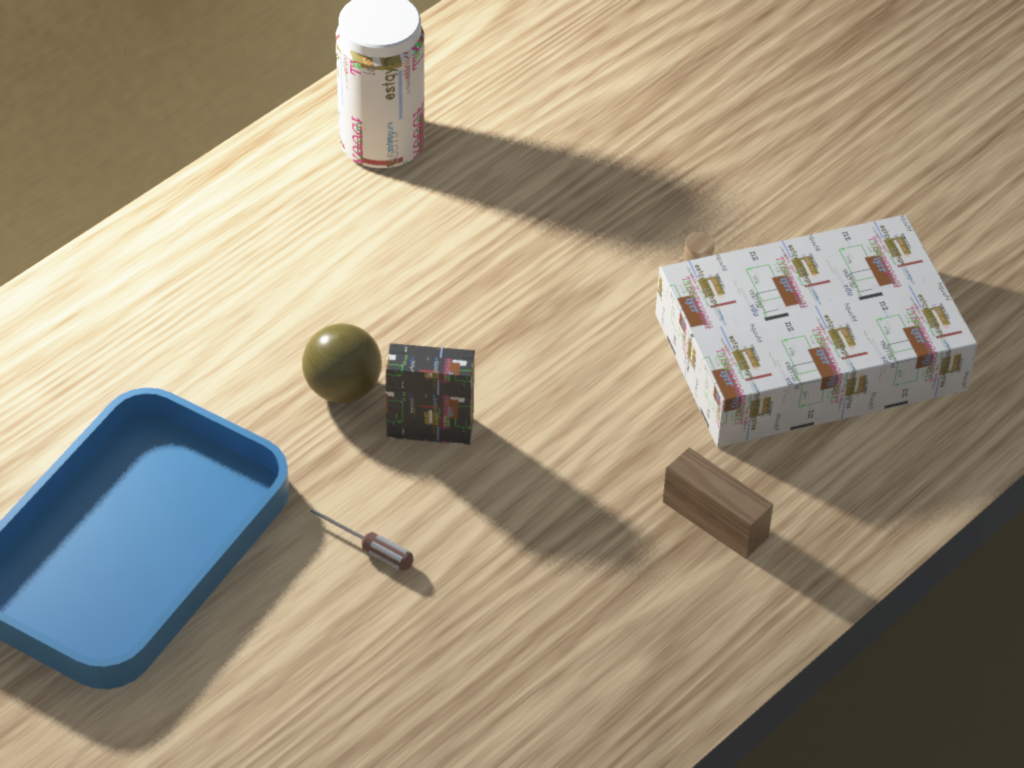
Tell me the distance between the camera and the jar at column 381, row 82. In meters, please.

around 2.48 meters

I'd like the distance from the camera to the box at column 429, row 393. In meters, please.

around 2.31 meters

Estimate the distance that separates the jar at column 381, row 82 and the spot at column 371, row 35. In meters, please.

around 0.04 meters

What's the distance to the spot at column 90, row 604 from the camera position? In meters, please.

around 2.24 meters

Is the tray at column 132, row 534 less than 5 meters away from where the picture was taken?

yes

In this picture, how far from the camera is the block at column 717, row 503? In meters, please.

around 2.27 meters

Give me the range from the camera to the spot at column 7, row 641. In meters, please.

around 2.21 meters

